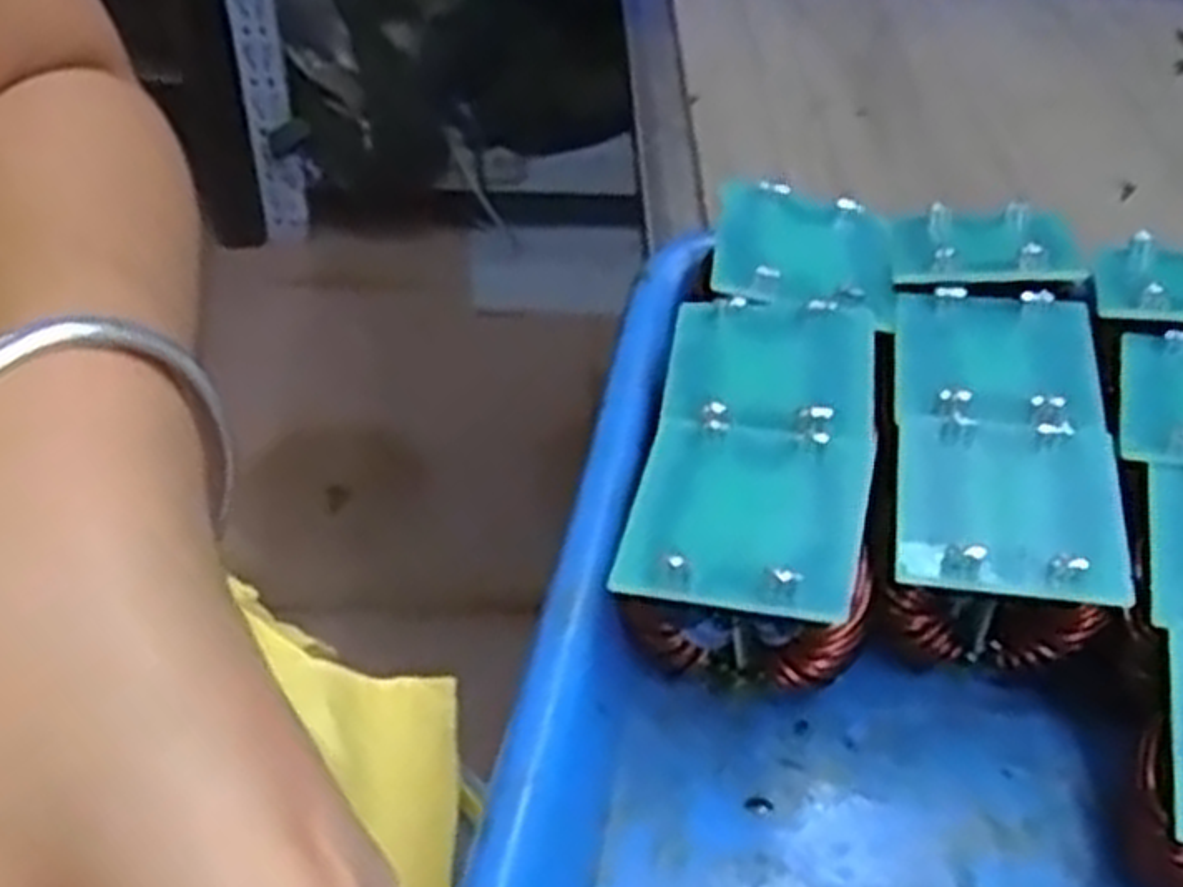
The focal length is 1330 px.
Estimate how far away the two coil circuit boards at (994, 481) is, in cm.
29.8
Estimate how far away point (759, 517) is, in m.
0.268
